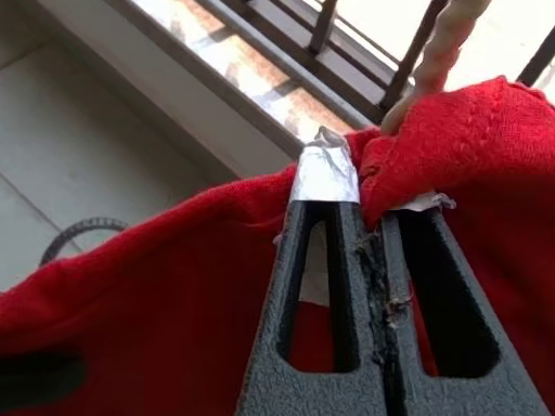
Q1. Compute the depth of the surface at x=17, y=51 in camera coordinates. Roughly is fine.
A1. About 121 cm

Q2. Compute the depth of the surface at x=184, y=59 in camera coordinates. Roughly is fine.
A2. About 95 cm

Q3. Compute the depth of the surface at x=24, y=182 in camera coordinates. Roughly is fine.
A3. About 109 cm

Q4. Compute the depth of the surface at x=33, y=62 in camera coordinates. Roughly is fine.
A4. About 120 cm

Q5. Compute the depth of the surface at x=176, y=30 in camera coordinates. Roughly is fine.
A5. About 94 cm

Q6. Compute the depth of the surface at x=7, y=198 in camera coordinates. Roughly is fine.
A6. About 107 cm

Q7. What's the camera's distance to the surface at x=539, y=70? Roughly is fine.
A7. About 70 cm

